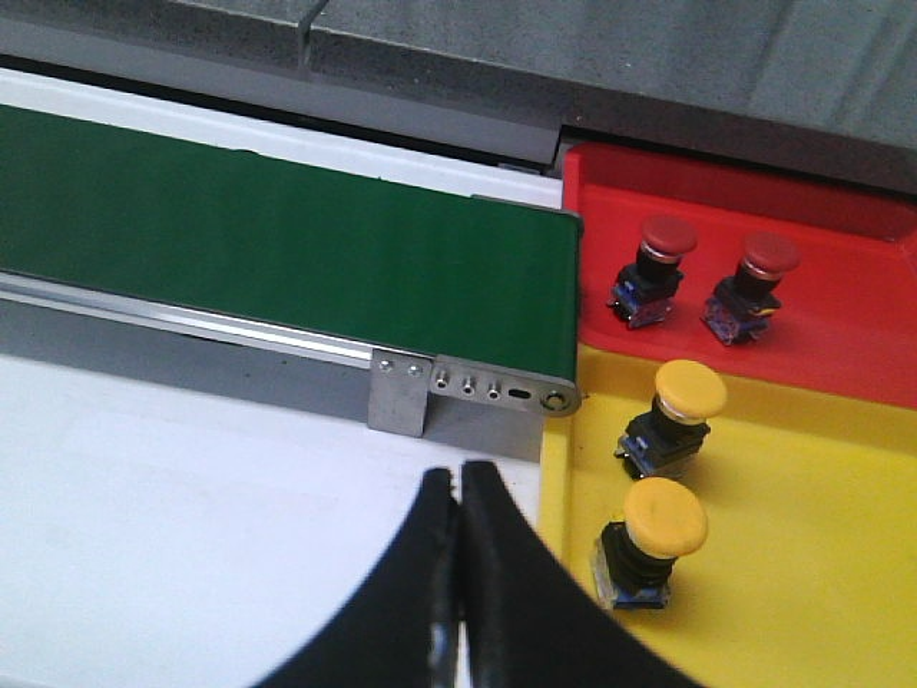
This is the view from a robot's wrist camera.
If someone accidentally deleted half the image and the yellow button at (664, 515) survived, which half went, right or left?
Left.

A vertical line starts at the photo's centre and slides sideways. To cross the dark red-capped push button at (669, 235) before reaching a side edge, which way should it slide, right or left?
Right.

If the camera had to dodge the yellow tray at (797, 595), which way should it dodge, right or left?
Left.

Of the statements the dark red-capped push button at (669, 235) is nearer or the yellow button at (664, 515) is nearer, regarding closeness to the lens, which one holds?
The yellow button is nearer.

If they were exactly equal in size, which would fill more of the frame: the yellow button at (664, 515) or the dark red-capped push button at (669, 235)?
The yellow button.

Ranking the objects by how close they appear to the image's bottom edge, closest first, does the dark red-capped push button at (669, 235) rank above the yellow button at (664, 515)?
No.

